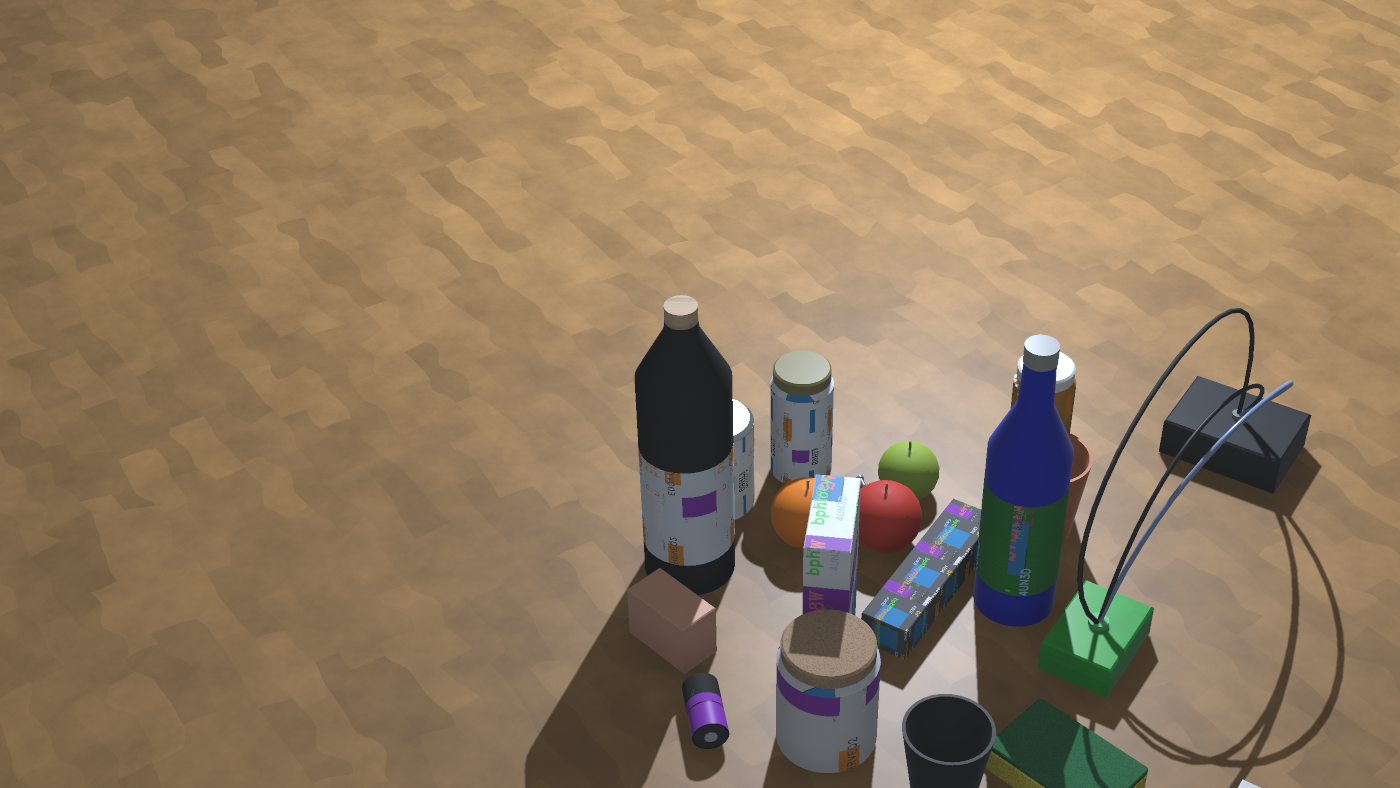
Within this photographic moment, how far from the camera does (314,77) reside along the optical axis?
102.68 inches

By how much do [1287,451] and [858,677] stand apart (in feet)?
1.916

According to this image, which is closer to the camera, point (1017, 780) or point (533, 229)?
point (1017, 780)

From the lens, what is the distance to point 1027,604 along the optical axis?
1.740 metres

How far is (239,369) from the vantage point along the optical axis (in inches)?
82.39

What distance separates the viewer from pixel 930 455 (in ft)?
6.152

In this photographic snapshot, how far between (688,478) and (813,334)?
459 mm

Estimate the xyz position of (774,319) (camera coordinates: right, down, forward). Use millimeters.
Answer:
(85, -85, 2143)

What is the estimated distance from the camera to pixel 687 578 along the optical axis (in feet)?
5.855

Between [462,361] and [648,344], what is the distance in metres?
0.208

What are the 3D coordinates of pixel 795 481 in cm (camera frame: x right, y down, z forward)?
(9.3, 8.5, 183.1)

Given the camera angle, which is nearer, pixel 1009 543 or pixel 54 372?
pixel 1009 543

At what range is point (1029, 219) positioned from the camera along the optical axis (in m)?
2.292

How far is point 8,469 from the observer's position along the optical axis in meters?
1.968

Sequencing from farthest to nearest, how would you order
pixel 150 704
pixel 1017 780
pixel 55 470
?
pixel 55 470, pixel 150 704, pixel 1017 780

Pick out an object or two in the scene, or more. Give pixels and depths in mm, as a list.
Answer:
- battery [705, 711]: 1641 mm

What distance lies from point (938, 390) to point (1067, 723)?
19.99 inches

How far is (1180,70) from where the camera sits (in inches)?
101.14
